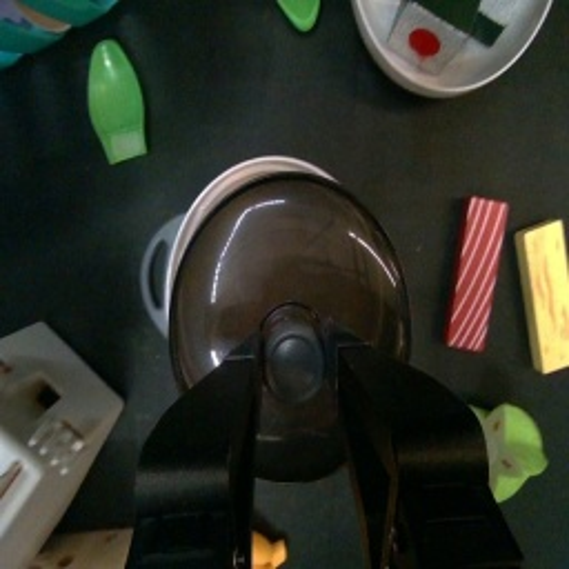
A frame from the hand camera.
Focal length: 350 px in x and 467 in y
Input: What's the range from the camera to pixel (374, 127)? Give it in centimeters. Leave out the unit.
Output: 23.2
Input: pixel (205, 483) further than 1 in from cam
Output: yes
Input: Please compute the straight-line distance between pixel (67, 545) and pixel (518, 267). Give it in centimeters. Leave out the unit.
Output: 36.3
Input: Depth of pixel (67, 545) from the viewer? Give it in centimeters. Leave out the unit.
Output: 25.8
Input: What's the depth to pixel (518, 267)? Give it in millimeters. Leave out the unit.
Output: 242
